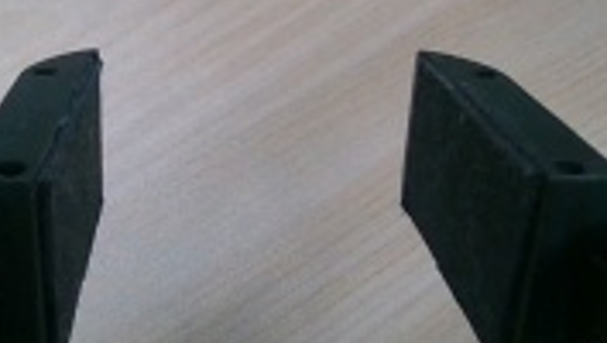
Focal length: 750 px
whats closer to the camera the point at 598,190 or the point at 598,132
The point at 598,190 sits closer.
Seen from the camera, which is farther off, the point at 358,282 or the point at 282,12?
That's the point at 282,12.
depth of the point at 378,293
Roughly is fine.
Depth: 0.15 m.
depth of the point at 282,25
Roughly is fine.
Looks like 0.17 m.
How far off is the point at 255,5 from whoever took this picture? Roughly is fine.
0.18 m or so.
The point at 282,25 is how far from the point at 358,282? Roughly is fine.
Best guess: 0.06 m.
Tell me the distance between the point at 598,132 and the point at 598,190. Roughly is fine.
About 0.10 m.
